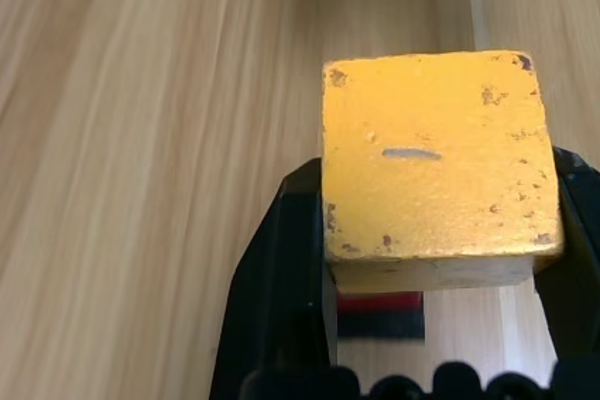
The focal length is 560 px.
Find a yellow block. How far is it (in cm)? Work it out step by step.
Location: (441, 185)
Endpoints: (322, 178), (552, 164)
Size in the image = √((552 − 322)² + (178 − 164)²) = 230 px
Real size ≈ 4.3 cm
Distance = focal length × real size / size in the image = 560 × 4.3 / 230 = 10.5 cm
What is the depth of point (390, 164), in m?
0.105
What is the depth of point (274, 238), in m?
0.096
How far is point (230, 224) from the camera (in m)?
0.260
